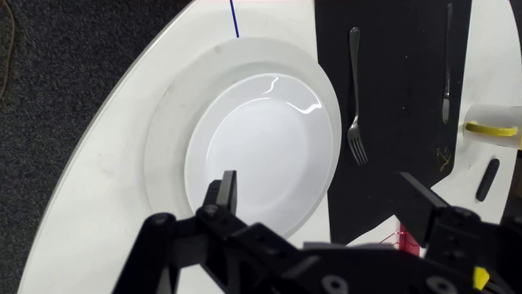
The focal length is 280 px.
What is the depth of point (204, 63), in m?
0.25
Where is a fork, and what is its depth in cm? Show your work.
Location: (355, 81)
Edges: (350, 30), (358, 164)
Size in the image = sqrt((358 - 350)**2 + (164 - 30)**2) = 134 px
Real size ~ 18.8 cm
Distance = focal length * real size / size in the image = 280 * 18.8 / 134 = 39.3 cm
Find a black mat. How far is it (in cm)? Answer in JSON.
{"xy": [395, 73], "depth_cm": 42.1}
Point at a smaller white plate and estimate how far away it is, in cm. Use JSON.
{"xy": [265, 143], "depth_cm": 31.3}
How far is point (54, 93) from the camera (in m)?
0.78
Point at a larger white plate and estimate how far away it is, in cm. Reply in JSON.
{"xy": [164, 126], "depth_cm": 24.1}
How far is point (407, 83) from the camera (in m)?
0.44
